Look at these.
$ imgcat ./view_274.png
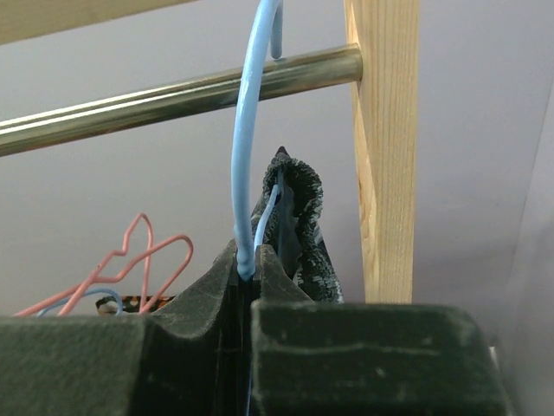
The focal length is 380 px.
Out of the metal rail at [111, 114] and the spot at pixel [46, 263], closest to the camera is the metal rail at [111, 114].
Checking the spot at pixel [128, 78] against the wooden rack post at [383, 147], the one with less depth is the wooden rack post at [383, 147].
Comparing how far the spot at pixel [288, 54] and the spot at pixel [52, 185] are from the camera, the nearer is the spot at pixel [288, 54].
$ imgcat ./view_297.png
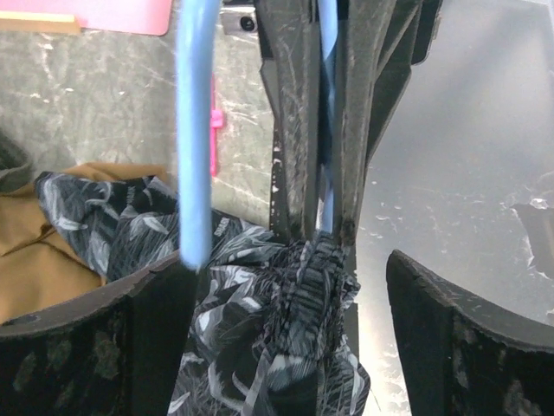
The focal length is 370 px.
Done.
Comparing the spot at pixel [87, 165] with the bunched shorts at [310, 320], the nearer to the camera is the bunched shorts at [310, 320].
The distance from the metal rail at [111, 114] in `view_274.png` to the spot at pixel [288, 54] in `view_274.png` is 0.319 metres.
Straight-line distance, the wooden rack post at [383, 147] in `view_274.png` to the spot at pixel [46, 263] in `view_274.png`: 0.609 metres.
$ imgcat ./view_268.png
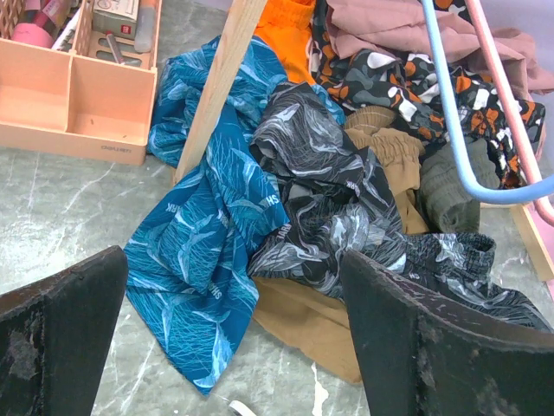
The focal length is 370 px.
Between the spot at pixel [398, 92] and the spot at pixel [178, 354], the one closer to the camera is the spot at pixel [178, 354].
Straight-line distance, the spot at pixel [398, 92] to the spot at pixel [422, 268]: 0.236 metres.
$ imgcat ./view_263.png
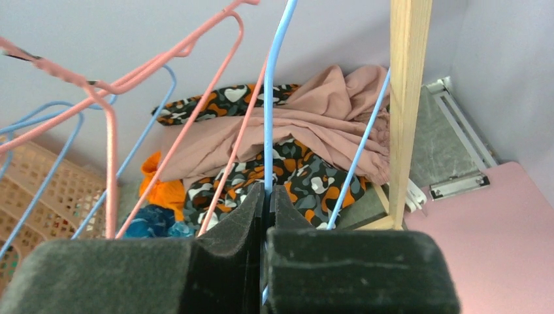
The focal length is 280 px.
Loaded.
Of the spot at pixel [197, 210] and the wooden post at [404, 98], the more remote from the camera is the spot at pixel [197, 210].
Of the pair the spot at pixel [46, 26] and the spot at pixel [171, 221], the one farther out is the spot at pixel [171, 221].
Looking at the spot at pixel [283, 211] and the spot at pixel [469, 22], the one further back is the spot at pixel [469, 22].
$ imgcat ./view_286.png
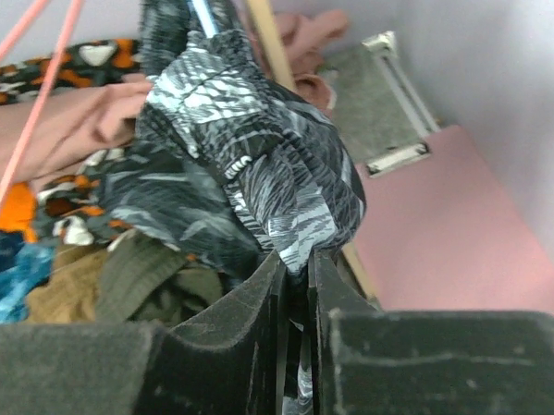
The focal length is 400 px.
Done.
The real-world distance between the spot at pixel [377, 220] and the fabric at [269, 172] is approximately 0.428 metres.
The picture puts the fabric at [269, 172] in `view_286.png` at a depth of 0.144 metres.
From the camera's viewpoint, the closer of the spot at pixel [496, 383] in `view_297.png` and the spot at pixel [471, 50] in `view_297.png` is the spot at pixel [496, 383] in `view_297.png`.
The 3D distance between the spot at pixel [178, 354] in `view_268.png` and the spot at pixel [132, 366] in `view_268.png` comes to 0.042 metres.
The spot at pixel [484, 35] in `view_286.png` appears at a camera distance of 0.428 metres.
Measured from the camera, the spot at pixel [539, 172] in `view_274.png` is 0.441 metres away.
